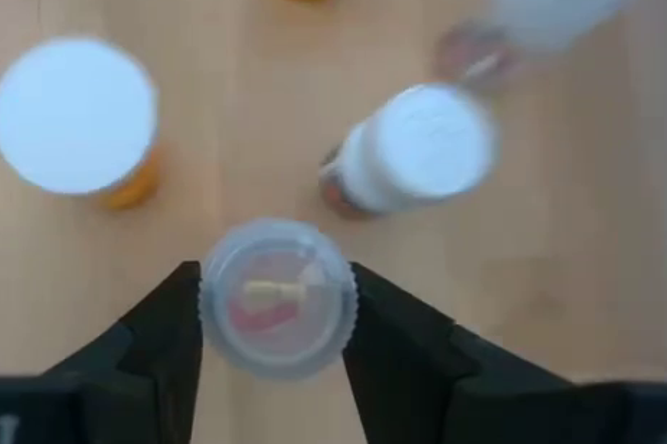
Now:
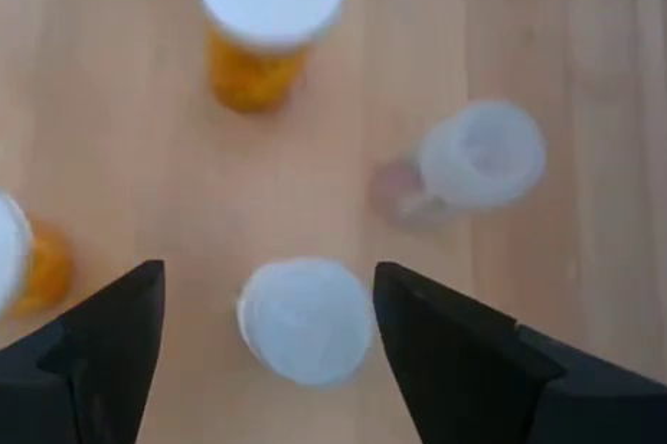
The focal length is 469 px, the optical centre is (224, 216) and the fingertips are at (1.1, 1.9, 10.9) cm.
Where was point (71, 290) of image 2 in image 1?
[156, 195]
